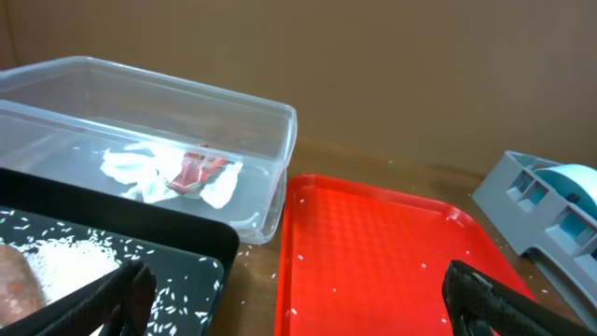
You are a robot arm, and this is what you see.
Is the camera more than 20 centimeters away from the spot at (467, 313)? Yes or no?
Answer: No
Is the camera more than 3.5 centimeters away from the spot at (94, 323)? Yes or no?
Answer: Yes
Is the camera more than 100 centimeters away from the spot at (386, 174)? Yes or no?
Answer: No
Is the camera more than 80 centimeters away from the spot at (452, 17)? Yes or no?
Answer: No
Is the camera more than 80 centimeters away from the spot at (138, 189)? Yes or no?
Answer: No
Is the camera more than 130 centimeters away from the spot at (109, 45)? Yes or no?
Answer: No
